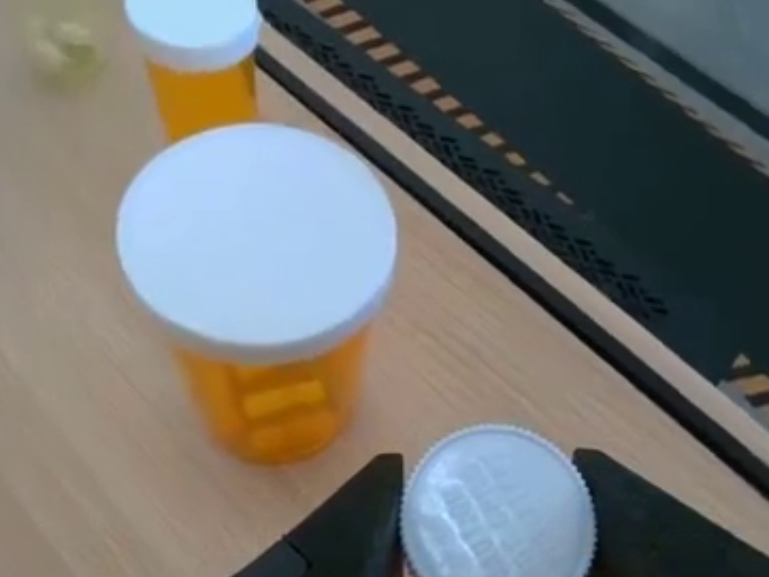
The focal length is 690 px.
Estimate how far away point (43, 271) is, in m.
0.178
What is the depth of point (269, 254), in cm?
10.9
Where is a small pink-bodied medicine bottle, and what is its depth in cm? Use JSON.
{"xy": [497, 531], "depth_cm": 8.9}
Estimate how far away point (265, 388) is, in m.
0.123
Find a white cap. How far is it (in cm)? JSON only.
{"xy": [260, 299], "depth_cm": 10.6}
